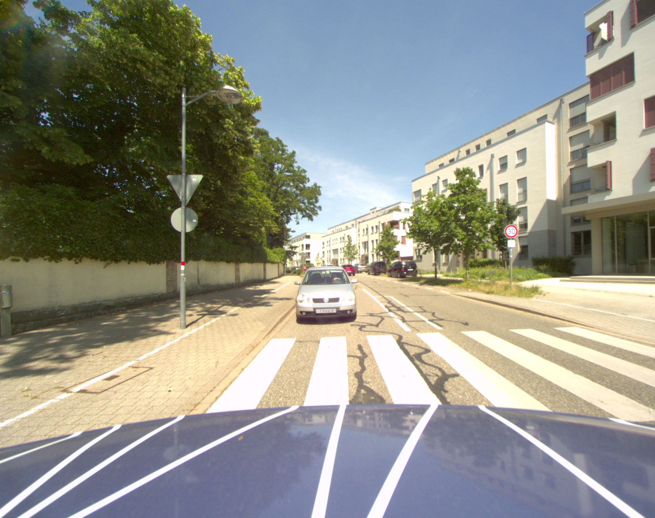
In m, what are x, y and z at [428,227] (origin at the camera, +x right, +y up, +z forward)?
(6.23, 1.91, 16.17)

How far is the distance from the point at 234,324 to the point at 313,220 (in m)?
27.6

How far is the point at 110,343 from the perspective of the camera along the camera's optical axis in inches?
233

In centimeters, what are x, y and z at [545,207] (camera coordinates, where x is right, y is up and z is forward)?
(2009, 467, 2371)

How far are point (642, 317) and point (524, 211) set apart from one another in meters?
23.0

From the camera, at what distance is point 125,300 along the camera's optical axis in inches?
353

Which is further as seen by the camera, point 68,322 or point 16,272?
point 68,322

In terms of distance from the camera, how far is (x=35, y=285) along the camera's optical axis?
6754mm

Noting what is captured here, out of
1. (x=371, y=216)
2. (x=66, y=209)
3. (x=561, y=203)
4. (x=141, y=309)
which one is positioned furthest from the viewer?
(x=371, y=216)

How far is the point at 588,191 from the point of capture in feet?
71.9

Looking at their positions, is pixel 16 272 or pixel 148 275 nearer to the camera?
pixel 16 272

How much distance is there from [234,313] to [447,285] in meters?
12.4

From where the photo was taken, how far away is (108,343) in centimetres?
602

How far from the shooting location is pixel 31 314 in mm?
6650

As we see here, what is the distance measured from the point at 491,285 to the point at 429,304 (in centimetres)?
488

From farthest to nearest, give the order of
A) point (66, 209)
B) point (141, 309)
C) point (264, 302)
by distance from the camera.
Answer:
1. point (264, 302)
2. point (141, 309)
3. point (66, 209)

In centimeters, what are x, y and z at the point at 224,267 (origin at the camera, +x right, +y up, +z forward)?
(-557, -52, 1519)

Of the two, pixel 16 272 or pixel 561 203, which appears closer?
pixel 16 272

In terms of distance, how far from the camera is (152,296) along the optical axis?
998 cm

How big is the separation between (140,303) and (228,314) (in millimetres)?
3320

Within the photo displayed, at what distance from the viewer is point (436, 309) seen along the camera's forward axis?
8.86 meters

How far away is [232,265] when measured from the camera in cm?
1617

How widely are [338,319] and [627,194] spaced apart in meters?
19.1
